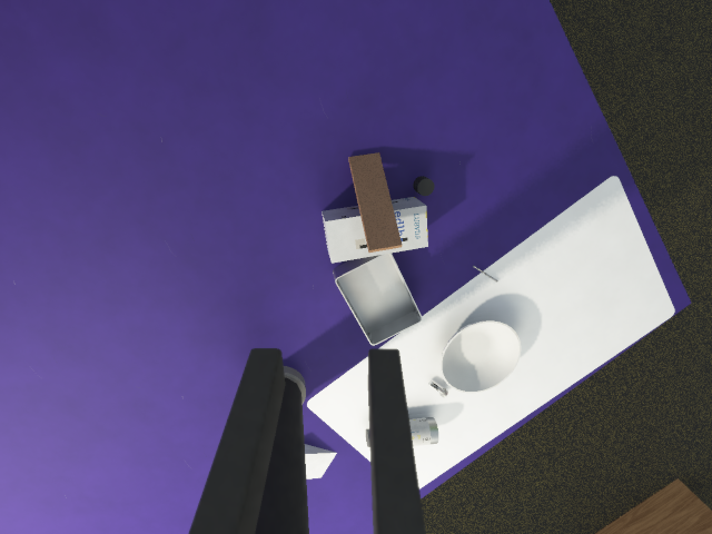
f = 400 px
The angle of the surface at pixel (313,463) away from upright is 71 deg.
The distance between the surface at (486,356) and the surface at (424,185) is 0.339m.
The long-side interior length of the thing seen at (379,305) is 0.128m.
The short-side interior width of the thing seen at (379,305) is 0.086m.
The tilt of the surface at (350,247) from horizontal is 0 deg.
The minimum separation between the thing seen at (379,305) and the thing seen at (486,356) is 0.065m.
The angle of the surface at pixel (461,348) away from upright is 90 deg.
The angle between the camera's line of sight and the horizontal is 66 deg.
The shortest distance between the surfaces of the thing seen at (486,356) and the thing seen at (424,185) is 0.222m.
